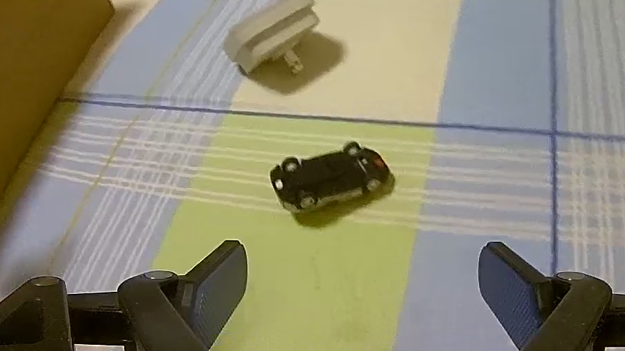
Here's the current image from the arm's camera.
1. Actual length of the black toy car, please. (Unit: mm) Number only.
66
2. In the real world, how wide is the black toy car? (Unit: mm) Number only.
31
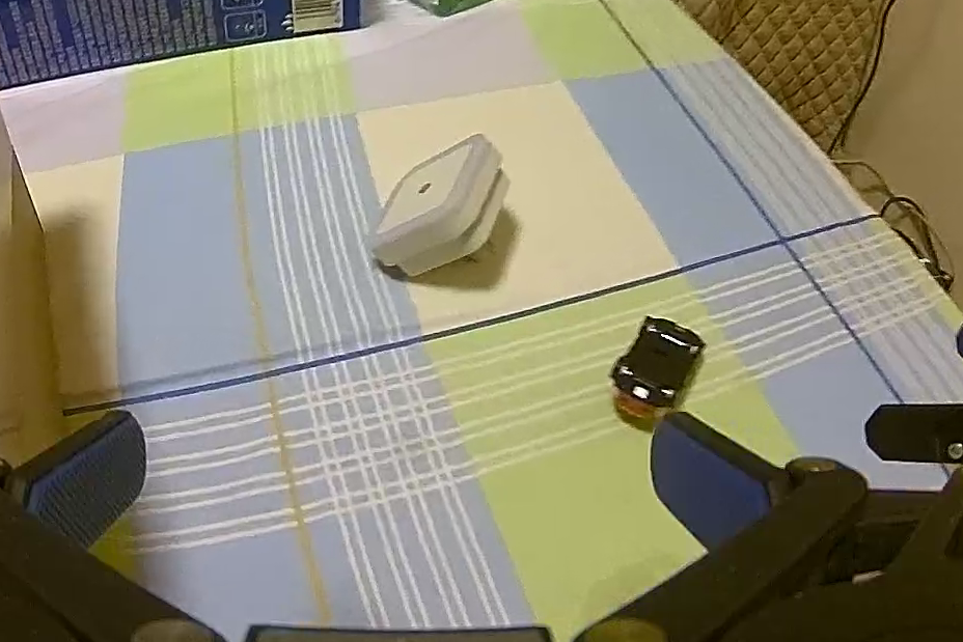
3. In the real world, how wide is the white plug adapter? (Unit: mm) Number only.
73
